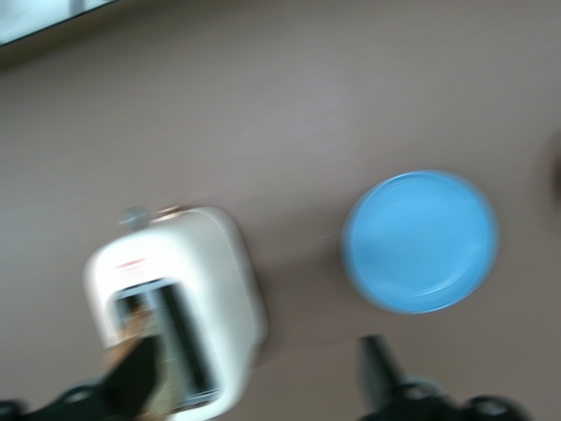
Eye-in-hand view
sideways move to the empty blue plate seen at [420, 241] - right 204mm
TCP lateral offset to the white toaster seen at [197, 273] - left 79mm
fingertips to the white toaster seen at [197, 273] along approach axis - 186mm
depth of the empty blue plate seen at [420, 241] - 481mm
